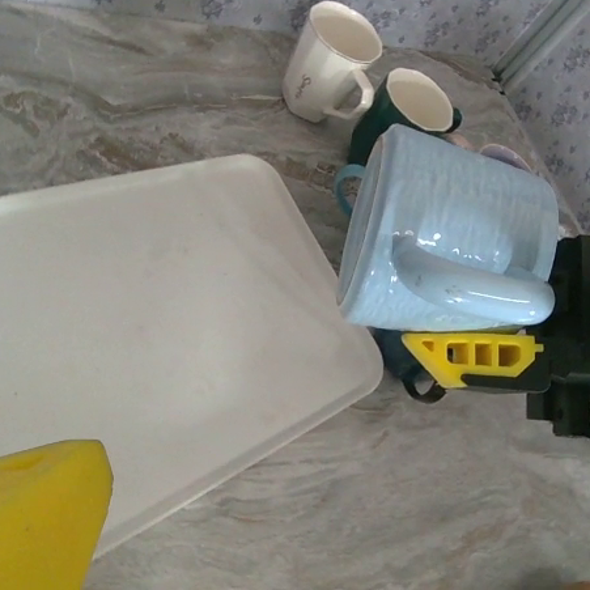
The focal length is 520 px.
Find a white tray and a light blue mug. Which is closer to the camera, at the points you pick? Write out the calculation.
White tray: at (149, 314), depth ≈ 41.5 cm
Light blue mug: at (449, 250), depth ≈ 22.0 cm
Comparison: 22.0 < 41.5
Closer to the camera: light blue mug
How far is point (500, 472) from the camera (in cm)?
51.2
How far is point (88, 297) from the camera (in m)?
0.40
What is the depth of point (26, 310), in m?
0.37
